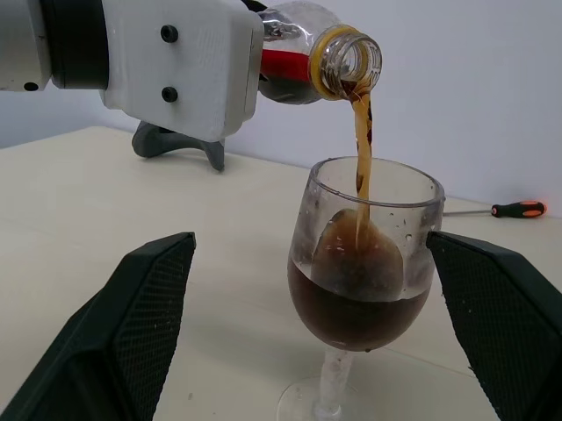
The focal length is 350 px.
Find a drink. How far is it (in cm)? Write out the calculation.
Position in the image: (349, 324)
Opposite edges: (292, 298), (409, 324)
Size in the image = sqrt((409 - 292)^2 + (324 - 298)^2) = 120 px
Physical size: about 5.9 cm
Distance from the camera = focal length * physical size / size in the image = 350 * 5.9 / 120 = 17.2 cm
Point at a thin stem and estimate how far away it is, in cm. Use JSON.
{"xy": [338, 360], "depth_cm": 21.2}
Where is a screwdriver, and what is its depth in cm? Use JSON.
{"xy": [529, 208], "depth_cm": 55.6}
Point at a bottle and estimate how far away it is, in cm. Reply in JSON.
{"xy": [314, 57], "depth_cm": 14.4}
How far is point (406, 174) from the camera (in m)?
0.18
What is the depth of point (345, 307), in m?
0.16
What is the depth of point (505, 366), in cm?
6.9
